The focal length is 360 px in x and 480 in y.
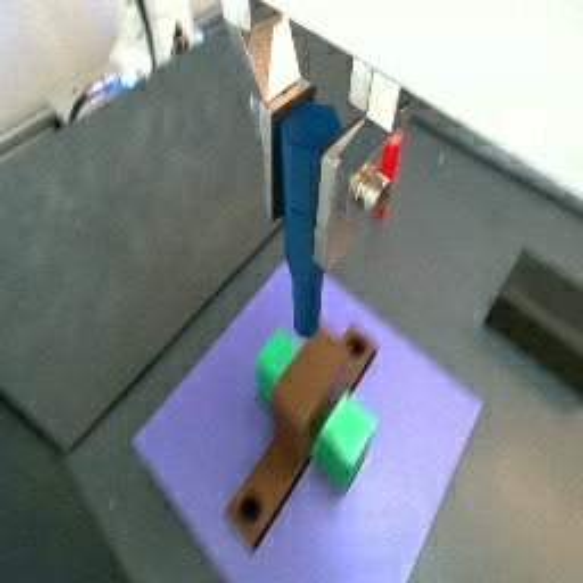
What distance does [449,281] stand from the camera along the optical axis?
469mm

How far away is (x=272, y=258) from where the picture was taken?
19.42 inches

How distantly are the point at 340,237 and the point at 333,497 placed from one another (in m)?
0.22

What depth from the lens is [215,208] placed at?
45.7 cm

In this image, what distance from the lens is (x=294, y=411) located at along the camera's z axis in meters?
0.25

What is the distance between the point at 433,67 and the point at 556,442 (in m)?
0.42

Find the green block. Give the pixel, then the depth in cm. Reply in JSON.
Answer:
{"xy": [338, 445], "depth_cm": 26.2}

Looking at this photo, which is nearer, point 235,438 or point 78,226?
point 235,438

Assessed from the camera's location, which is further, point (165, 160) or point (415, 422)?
point (165, 160)

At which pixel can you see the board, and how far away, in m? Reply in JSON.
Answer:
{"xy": [201, 447], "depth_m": 0.317}

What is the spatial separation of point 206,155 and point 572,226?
1.711 feet

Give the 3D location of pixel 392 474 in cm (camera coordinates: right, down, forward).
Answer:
(9.2, 11.6, 30.3)

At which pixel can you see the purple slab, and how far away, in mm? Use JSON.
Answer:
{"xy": [411, 467], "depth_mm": 306}

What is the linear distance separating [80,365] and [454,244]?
48.3 cm

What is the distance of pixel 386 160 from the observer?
1.525 ft

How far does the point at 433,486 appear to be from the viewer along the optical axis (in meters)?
0.30

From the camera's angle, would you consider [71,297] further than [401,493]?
Yes

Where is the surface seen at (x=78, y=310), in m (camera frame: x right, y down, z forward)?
(-0.217, 0.013, 0.372)

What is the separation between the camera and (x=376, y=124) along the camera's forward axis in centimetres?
10.7

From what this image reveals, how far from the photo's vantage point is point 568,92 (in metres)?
0.05
